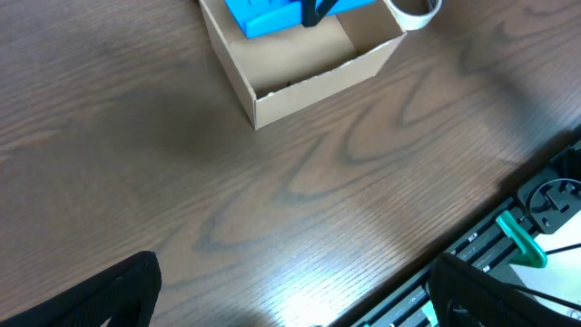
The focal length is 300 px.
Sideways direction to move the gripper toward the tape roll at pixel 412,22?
right
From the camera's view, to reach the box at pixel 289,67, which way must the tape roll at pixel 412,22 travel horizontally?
left
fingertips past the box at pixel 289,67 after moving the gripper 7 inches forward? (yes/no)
no
